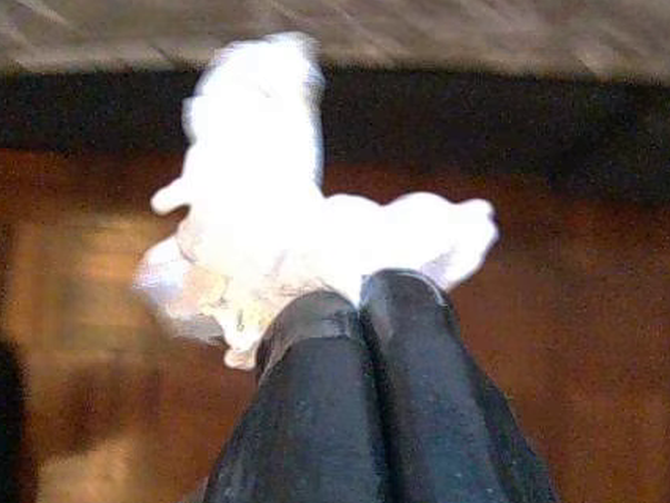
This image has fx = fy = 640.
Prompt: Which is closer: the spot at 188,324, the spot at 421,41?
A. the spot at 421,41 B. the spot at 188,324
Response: B.

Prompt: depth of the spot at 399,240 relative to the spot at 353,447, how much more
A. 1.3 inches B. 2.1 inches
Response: B.

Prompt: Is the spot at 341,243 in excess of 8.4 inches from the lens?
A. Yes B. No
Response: B.

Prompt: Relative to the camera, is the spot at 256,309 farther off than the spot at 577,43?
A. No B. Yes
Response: A.

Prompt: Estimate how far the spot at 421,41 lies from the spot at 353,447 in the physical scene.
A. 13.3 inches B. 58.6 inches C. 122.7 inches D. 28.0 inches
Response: A.

